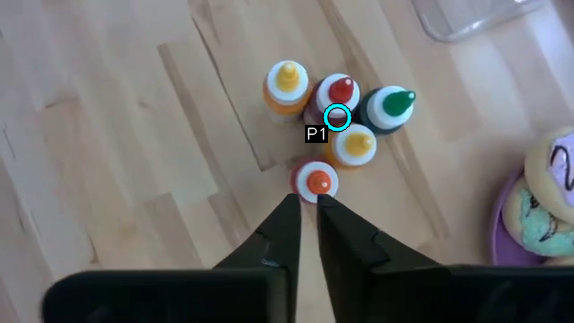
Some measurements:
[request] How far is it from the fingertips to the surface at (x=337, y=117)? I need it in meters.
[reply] 0.104
